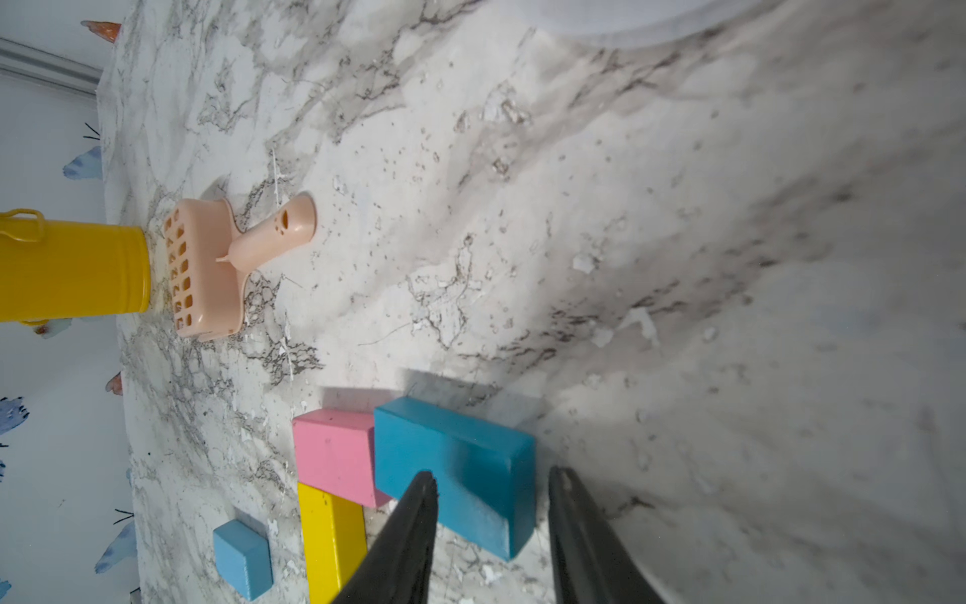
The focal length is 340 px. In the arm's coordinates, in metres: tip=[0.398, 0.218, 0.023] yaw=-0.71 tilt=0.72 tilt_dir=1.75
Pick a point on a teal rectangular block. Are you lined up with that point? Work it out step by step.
Teal rectangular block: at (418, 439)
Going straight down, the gripper lands at: (489, 491)
Error right in the picture ~ -0.028 m
Error up in the picture ~ 0.006 m
Picture right, in the arm's axes = (cos(yaw), sin(yaw)) = (cos(-0.71), sin(-0.71)) = (0.758, -0.652)
Picture up, in the arm's axes = (-sin(yaw), cos(yaw)) = (0.652, 0.758)
Move = error right * picture right + error up * picture up = -0.028 * (0.758, -0.652) + 0.006 * (0.652, 0.758) = (-0.017, 0.023) m
New position = tip + move = (0.398, 0.218) + (-0.017, 0.023) = (0.381, 0.241) m
Length of the move = sqrt((-0.017)**2 + 0.023**2) = 0.029 m
Lined up (within 0.02 m)? 0.029 >= 0.02, so no
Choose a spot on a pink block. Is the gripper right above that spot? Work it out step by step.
Pink block: at (335, 454)
Going straight down, the gripper lands at: (489, 491)
Error right in the picture ~ -0.079 m
Error up in the picture ~ -0.012 m (measured parallel to the ground, though from here the point appears above the landing spot)
Picture right, in the arm's axes = (cos(yaw), sin(yaw)) = (cos(-0.71), sin(-0.71)) = (0.758, -0.652)
Picture up, in the arm's axes = (-sin(yaw), cos(yaw)) = (0.652, 0.758)
Move = error right * picture right + error up * picture up = -0.079 * (0.758, -0.652) + (-0.012) * (0.652, 0.758) = (-0.068, 0.042) m
New position = tip + move = (0.398, 0.218) + (-0.068, 0.042) = (0.330, 0.260) m
Length of the move = sqrt((-0.068)**2 + 0.042**2) = 0.080 m
Lined up (within 0.02 m)? 0.080 >= 0.02, so no
